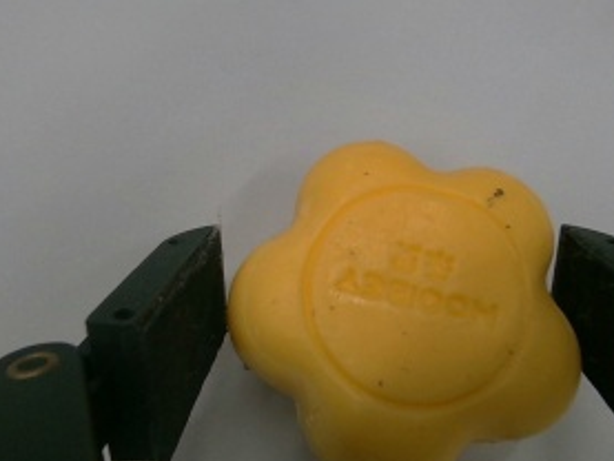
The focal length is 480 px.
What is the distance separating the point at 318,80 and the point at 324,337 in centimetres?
8.2

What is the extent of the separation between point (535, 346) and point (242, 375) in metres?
0.063

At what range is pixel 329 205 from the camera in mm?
88

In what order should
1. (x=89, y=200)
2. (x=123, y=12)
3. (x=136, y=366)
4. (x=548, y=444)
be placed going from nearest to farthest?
(x=136, y=366), (x=548, y=444), (x=89, y=200), (x=123, y=12)

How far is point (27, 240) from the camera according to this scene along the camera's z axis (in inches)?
4.77

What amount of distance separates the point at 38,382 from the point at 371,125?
0.098 meters

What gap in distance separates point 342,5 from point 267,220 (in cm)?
7.2

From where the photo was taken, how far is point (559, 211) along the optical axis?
0.398ft

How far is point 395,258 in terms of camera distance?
0.269ft

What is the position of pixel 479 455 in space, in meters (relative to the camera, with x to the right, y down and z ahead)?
(0.038, 0.049, 0.102)

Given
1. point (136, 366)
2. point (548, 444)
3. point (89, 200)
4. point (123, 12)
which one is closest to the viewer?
point (136, 366)

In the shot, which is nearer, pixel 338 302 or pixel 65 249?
pixel 338 302

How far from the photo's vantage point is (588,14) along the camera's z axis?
0.142 meters

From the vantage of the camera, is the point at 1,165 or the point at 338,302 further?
the point at 1,165

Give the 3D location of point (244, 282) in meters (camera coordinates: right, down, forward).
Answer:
(-0.011, 0.009, 0.086)

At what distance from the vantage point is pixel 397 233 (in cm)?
8.4

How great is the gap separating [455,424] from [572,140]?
0.091 meters

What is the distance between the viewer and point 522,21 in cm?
14.2

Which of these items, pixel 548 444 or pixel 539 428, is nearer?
pixel 539 428

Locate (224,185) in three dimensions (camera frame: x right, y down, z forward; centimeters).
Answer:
(-2.1, -1.2, 12.5)

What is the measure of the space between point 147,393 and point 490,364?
0.052 metres

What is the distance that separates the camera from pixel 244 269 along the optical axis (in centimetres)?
8.7

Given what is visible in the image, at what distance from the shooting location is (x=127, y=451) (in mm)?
67
